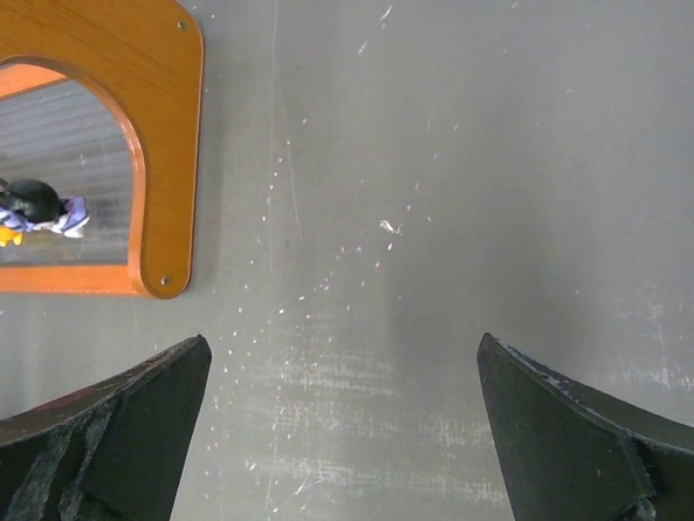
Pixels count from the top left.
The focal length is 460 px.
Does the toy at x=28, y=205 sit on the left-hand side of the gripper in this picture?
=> yes
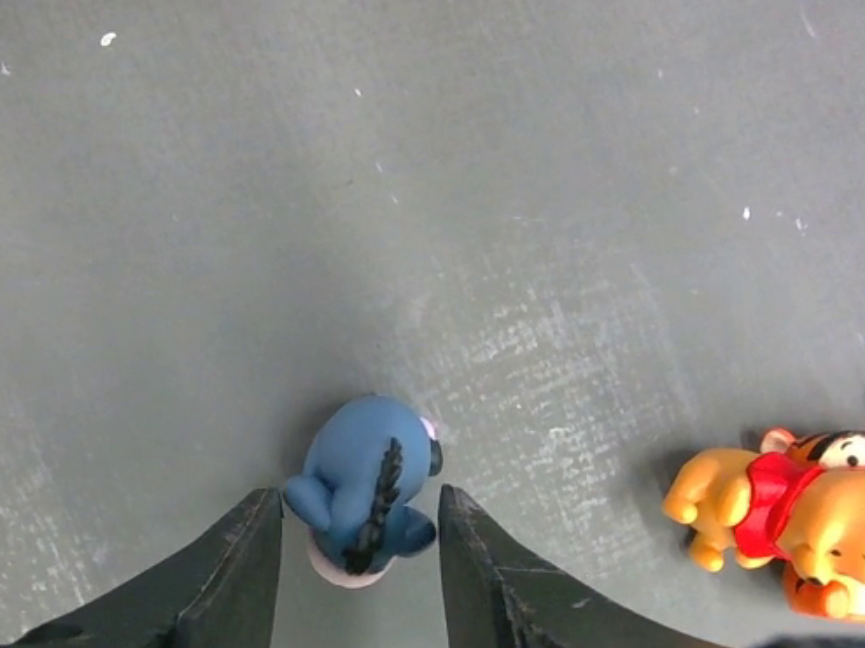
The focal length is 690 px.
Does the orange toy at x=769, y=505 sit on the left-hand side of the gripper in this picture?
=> no
